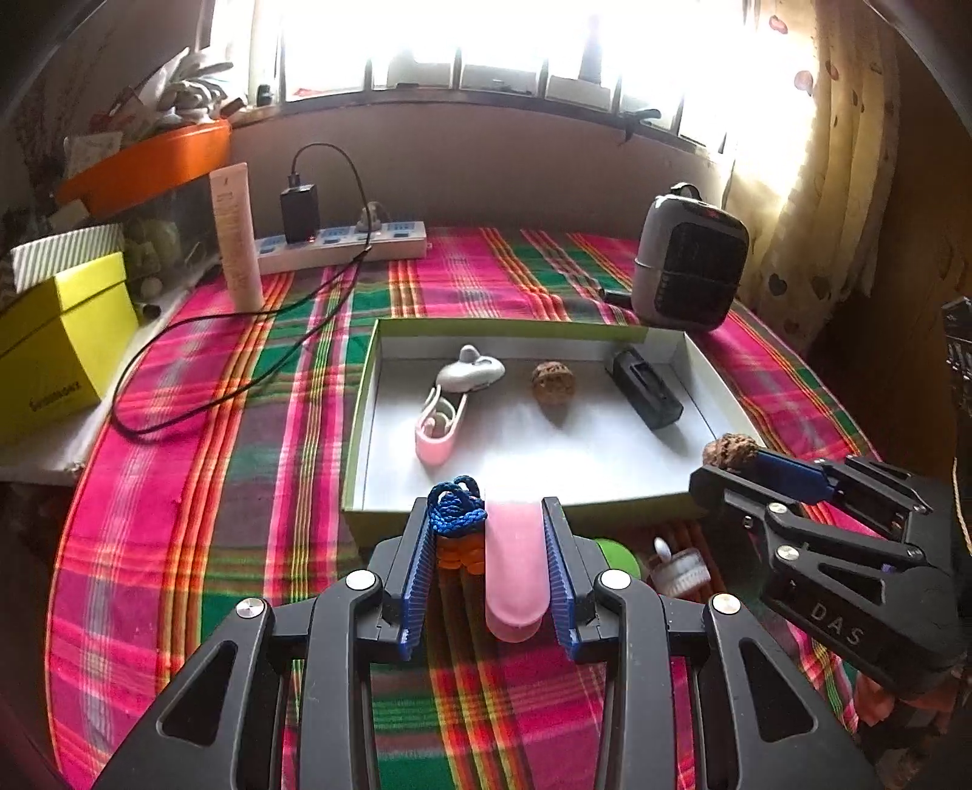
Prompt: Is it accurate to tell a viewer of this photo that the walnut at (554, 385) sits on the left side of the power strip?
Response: no

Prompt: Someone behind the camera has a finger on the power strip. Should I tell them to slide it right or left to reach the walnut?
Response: right

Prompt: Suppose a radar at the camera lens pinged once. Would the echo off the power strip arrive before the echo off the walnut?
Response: no

